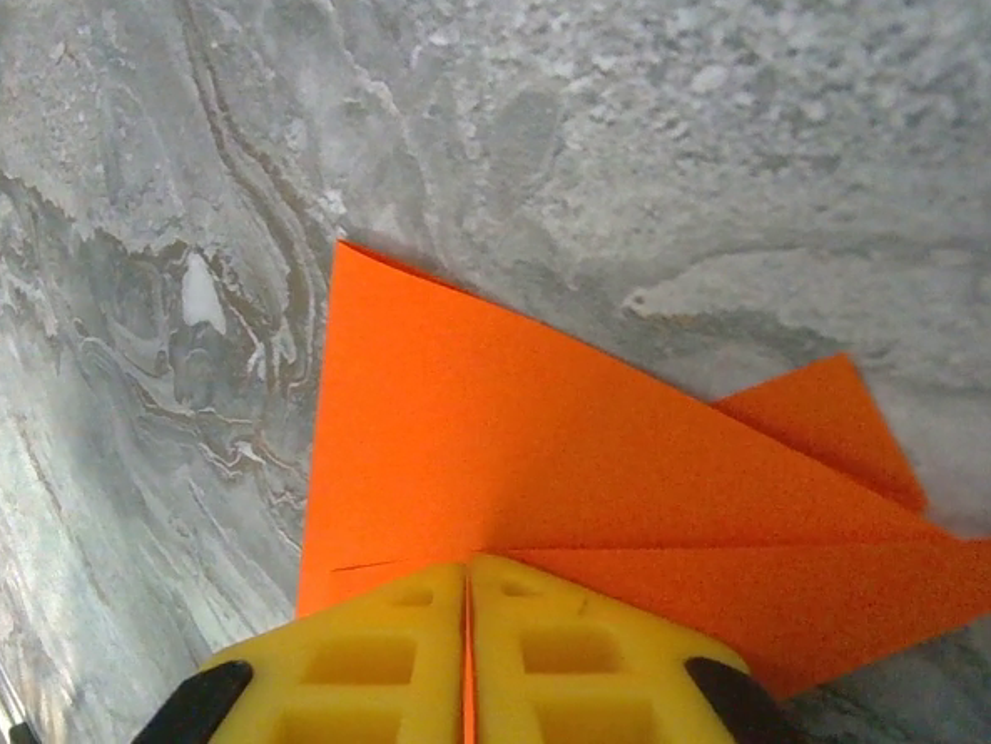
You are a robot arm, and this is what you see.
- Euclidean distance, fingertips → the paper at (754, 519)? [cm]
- 4.4 cm.
